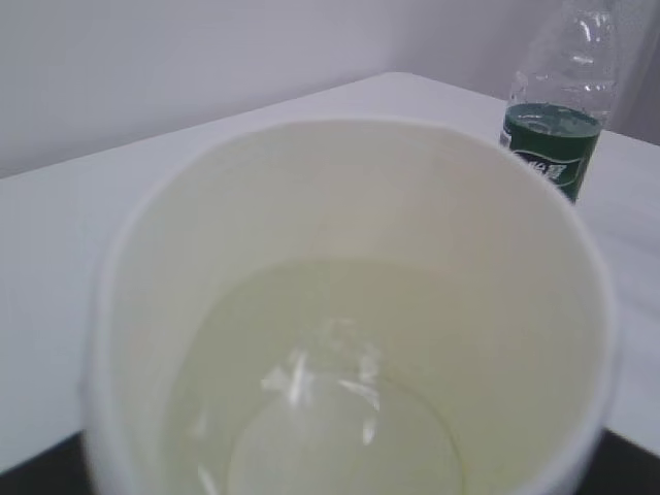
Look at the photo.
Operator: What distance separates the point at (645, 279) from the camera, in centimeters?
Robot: 32.7 cm
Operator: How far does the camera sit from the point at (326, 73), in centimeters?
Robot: 60.2 cm
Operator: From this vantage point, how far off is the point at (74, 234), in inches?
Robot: 12.7 in
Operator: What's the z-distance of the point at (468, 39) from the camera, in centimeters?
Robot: 80.5 cm
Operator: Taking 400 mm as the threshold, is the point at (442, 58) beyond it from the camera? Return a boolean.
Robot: true
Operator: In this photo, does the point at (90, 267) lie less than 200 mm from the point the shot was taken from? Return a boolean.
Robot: false
